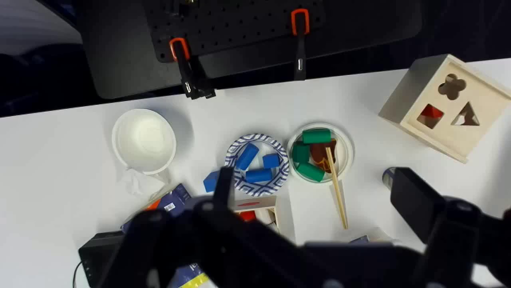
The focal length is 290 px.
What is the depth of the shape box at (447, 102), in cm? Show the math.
Physical span ≈ 14.6 cm
Edge pixels: (424, 142), (469, 67)
Apparent span = sqrt((469 - 424)^2 + (142 - 67)^2) = 87 px
Depth = focal length * physical span / apparent span = 290 * 14.6 / 87 = 48.7 cm
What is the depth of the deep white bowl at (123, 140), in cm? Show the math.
Physical span ≈ 15.0 cm
Edge pixels: (119, 117), (168, 166)
Apparent span = sqrt((168 - 119)^2 + (166 - 117)^2) = 69 px
Depth = focal length * physical span / apparent span = 290 * 15.0 / 69 = 63.0 cm
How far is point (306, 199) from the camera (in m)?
0.728
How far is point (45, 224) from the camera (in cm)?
81.3
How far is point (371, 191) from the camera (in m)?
0.708
